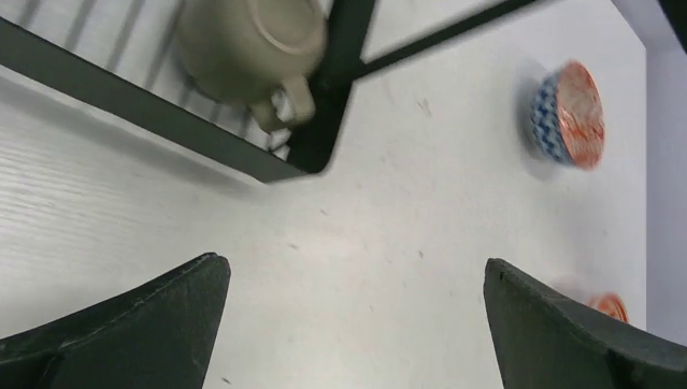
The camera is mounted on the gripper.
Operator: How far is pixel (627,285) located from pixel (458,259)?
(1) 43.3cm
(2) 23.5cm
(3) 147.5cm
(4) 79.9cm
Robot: 1
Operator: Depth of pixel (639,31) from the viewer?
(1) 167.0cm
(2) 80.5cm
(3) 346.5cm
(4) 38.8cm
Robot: 2
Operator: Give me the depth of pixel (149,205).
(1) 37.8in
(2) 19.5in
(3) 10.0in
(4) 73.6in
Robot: 3
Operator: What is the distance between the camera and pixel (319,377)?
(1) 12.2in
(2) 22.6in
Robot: 1
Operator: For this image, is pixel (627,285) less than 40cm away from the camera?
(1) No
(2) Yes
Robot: 1
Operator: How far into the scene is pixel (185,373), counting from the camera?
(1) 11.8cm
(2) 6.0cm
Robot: 1
